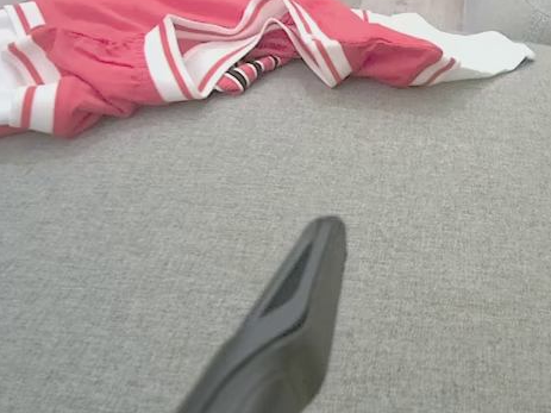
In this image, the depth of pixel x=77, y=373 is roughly 9 inches.
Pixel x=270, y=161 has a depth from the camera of 12 inches.
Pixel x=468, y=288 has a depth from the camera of 9 inches.
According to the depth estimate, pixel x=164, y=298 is 9 inches from the camera.
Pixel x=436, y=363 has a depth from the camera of 8 inches.
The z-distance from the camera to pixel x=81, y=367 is 9 inches.
